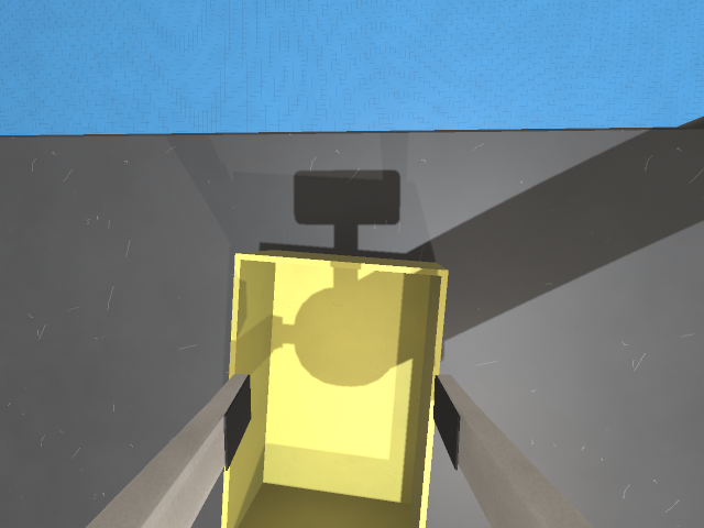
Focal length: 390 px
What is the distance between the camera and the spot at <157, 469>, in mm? 101 millimeters
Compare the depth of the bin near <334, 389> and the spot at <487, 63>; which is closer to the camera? The bin near <334, 389>
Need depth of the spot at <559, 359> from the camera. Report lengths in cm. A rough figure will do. 24 centimeters
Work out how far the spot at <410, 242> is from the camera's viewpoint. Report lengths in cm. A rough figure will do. 24 centimeters
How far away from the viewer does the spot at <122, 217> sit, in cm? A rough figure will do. 27 centimeters
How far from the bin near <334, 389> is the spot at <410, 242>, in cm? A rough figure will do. 11 centimeters
